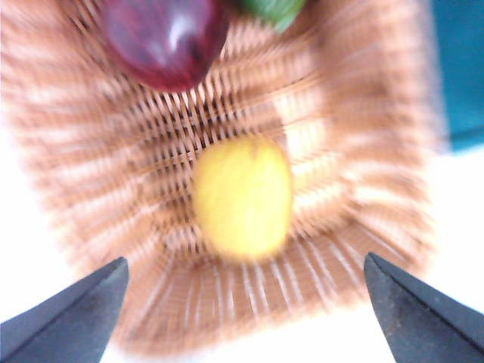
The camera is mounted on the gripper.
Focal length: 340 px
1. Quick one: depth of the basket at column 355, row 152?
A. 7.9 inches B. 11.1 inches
A
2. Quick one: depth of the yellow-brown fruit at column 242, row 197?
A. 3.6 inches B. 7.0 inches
B
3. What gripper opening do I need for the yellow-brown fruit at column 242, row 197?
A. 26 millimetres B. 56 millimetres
B
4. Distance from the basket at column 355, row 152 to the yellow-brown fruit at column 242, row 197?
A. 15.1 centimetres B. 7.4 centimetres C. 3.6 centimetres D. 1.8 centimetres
B
